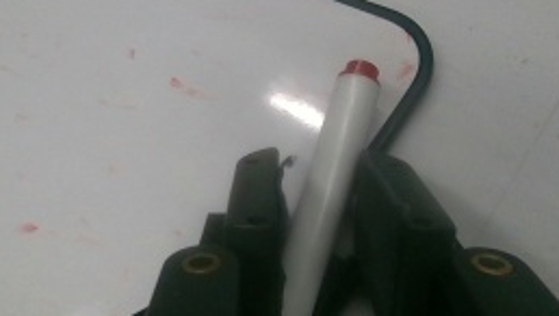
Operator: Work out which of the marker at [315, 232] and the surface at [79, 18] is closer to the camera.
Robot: The marker at [315, 232].
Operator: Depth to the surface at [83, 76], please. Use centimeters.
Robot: 15.1 cm.
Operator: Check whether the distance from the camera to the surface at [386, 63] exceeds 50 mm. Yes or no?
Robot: Yes.
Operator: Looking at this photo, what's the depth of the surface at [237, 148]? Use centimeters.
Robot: 12.4 cm.
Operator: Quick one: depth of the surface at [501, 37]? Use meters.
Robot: 0.125 m.
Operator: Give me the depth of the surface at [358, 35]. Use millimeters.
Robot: 131 mm.
